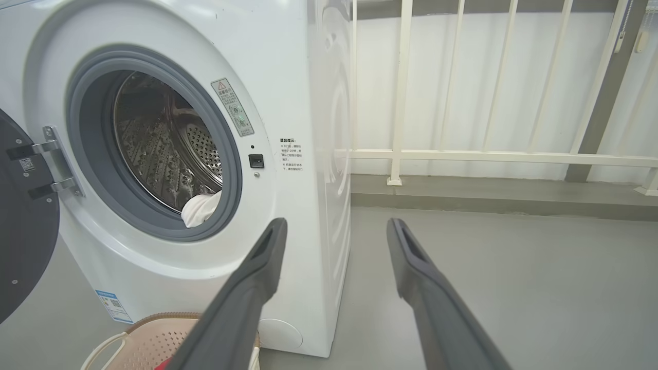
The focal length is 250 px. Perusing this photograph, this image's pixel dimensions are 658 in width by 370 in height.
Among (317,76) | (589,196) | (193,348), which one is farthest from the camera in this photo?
(589,196)

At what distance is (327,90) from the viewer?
39.0cm

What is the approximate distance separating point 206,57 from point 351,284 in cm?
67.5

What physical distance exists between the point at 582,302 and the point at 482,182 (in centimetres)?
72.9

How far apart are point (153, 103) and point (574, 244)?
1471mm

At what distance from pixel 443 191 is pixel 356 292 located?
73.2 cm

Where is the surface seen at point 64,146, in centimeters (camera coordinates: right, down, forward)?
(-48.6, -10.9, 44.9)

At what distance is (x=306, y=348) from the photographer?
0.55m

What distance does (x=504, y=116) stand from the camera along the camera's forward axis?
113.0 centimetres

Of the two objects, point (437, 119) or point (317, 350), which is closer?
point (317, 350)

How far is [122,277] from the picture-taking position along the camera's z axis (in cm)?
55.5

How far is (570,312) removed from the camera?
0.64m

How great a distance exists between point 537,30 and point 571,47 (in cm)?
18.3

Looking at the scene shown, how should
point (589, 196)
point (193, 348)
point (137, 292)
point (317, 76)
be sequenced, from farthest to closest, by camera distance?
point (589, 196) > point (137, 292) > point (317, 76) > point (193, 348)

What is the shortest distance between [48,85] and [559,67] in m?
1.65

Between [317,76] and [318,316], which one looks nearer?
[317,76]

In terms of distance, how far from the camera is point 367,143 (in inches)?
51.99

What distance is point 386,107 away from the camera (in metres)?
1.23

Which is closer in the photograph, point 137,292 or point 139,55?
point 139,55

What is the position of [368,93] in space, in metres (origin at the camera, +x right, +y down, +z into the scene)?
(0.205, -0.548, 1.233)

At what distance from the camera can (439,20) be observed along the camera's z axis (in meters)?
1.05

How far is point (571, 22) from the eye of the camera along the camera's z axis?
95.7cm

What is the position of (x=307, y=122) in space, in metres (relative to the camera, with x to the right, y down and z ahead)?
(-0.025, -0.109, 0.328)
